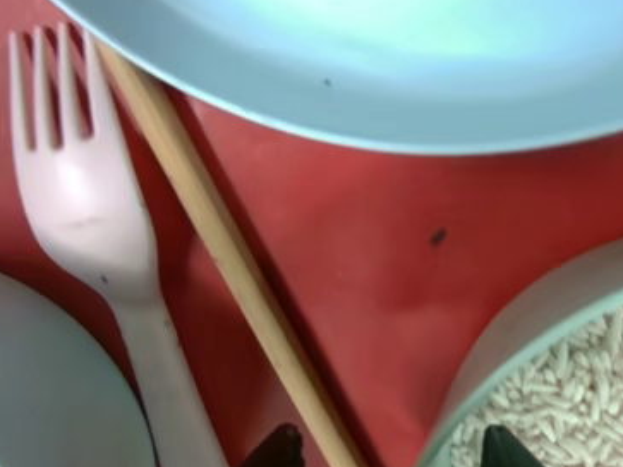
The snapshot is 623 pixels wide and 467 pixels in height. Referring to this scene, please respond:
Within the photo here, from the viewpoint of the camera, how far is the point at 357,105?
3.74 inches

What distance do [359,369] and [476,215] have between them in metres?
0.044

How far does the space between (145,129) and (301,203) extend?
3.4 centimetres

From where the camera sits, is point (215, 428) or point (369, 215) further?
point (215, 428)

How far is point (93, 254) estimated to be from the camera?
4.81 inches

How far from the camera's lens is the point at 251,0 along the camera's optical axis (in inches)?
4.09

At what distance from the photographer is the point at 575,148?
0.332 ft

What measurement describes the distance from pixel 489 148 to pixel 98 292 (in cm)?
8.9

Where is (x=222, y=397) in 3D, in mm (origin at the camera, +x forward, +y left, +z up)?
(135, 20, -39)

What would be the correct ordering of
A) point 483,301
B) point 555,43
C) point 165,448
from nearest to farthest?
point 555,43 → point 483,301 → point 165,448

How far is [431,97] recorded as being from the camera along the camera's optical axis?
95mm

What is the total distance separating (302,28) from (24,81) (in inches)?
2.33

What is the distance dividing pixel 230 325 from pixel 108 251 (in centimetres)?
3.0

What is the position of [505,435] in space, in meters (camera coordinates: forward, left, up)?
(0.081, -0.030, -0.031)

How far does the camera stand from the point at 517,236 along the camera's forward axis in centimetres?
10.8

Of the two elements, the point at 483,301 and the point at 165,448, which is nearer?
the point at 483,301

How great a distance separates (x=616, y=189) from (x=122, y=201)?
9.8 centimetres

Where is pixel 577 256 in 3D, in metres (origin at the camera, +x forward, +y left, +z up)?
(0.106, -0.054, -0.005)

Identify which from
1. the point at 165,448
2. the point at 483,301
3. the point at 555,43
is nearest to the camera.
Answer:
the point at 555,43

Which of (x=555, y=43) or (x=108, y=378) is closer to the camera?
(x=555, y=43)

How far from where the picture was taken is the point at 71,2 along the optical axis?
96 mm

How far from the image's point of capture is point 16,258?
0.137 m

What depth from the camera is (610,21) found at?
0.089 metres
